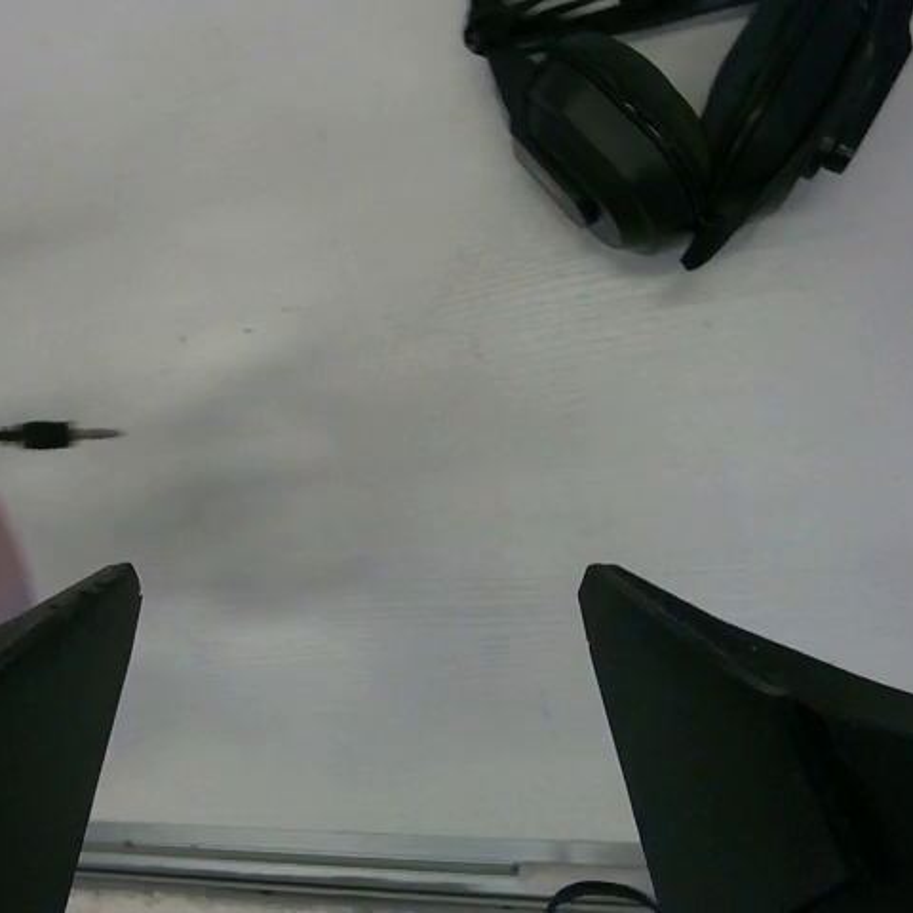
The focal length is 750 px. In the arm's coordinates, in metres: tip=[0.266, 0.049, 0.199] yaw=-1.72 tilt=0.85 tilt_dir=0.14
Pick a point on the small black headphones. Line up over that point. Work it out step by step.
Small black headphones: at (647, 172)
Going straight down, the gripper lands at: (504, 491)
Offset right in the picture ≈ 0.060 m
Offset up in the picture ≈ 0.120 m
Picture right, in the arm's axes = (cos(yaw), sin(yaw)) = (cos(-1.72), sin(-1.72)) = (-0.149, -0.989)
Picture up, in the arm's axes = (-sin(yaw), cos(yaw)) = (0.989, -0.149)
Move = offset right × picture right + offset up × picture up = 0.060 × (-0.149, -0.989) + 0.120 × (0.989, -0.149) = (0.110, -0.077) m
New position = tip + move = (0.266, 0.049) + (0.110, -0.077) = (0.376, -0.028) m
Distance to move = √(0.110² + (-0.077)²) = 0.134 m
Lined up before moving (within 0.02 m)? 0.134 ≥ 0.02, so no
